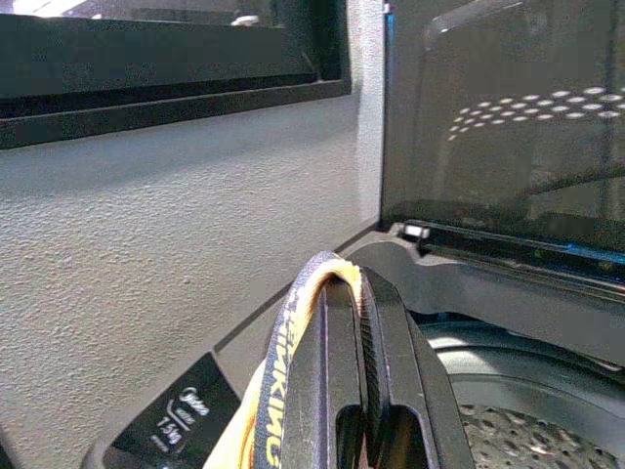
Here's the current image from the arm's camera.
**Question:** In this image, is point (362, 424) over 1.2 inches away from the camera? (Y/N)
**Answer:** Y

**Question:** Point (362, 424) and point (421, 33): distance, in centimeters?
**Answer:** 42.5 centimeters

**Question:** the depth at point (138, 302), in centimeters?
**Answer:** 45.7 centimeters

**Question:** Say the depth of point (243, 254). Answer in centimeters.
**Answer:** 56.4 centimeters

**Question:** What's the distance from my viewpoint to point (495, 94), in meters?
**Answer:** 0.382 meters

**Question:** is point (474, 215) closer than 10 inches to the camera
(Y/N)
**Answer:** N

